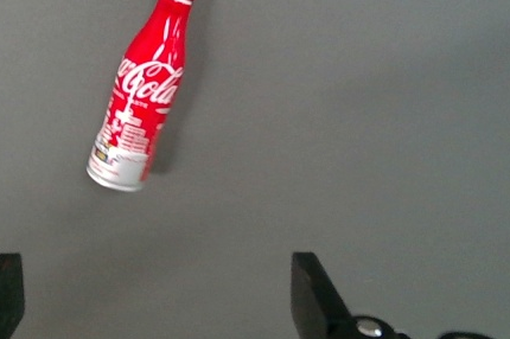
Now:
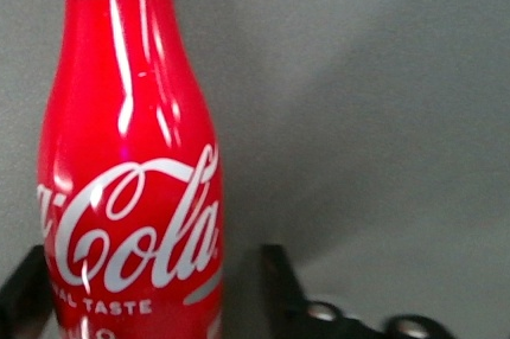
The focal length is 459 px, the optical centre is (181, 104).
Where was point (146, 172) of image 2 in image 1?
[162, 66]
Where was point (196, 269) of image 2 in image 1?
[163, 102]
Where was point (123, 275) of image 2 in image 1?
[143, 93]
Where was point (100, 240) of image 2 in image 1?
[141, 80]
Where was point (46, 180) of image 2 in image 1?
[129, 58]
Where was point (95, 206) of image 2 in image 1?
[143, 70]
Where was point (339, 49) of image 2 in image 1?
[236, 57]
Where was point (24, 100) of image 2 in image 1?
[119, 31]
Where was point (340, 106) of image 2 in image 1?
[229, 77]
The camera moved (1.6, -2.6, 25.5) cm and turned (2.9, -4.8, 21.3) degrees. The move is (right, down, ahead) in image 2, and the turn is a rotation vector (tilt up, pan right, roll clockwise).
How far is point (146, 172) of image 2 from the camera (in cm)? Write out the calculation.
In image 1: (162, 66)
Lens distortion: small
Corrected for the turn = (162, 66) rotated by (-2.9, 4.8, -21.3) degrees = (191, 91)
Disparity in y = 91 - 172 = -81 px
Pixels from centre = 91 - 104 = -13 px
Depth = (focal length * move down - pixels from centre * move ahead) / disparity = (459 * (-2.6) - (-13) * 25.5) / (-81) = (-1193.4 - (-331.5)) / (-81) = -861.9 / (-81) = 10.6 cm
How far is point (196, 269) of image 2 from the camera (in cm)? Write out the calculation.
In image 1: (163, 102)
Lens distortion: small
Corrected for the turn = (163, 102) rotated by (-2.9, 4.8, -21.3) degrees = (205, 124)
Disparity in y = 124 - 269 = -145 px
Pixels from centre = 124 - 104 = 20 px
Depth = (focal length * move down - pixels from centre * move ahead) / disparity = (459 * (-2.6) - 20 * 25.5) / (-145) = (-1193.4 - 510) / (-145) = -1703.4 / (-145) = 11.7 cm
